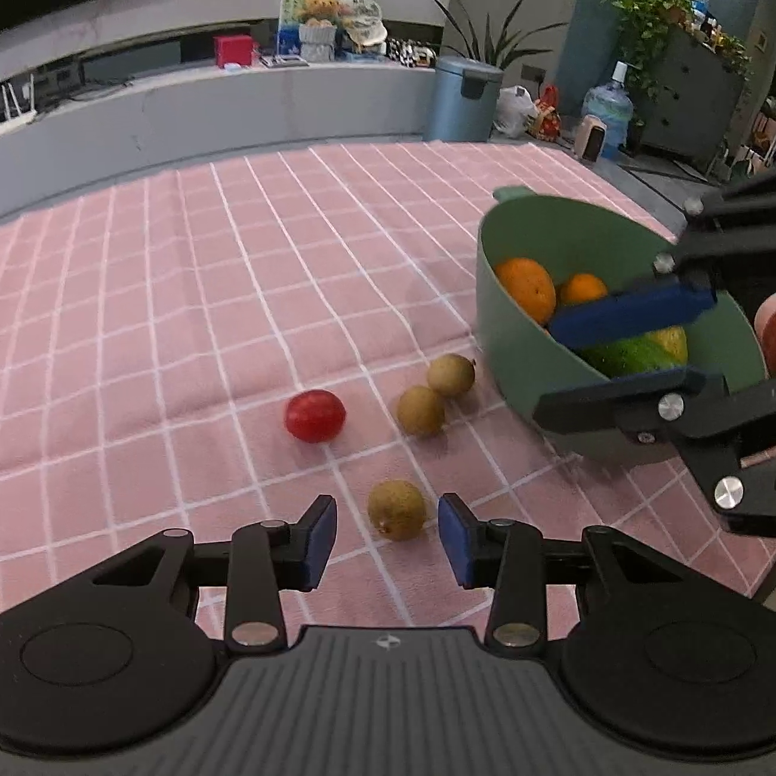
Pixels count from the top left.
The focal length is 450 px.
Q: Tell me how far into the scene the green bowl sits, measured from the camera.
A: 20.7 cm
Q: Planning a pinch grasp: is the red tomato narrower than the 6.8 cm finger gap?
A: yes
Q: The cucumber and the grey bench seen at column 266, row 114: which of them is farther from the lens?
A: the grey bench
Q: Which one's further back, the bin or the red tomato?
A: the bin
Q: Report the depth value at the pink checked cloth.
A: 24.1 cm
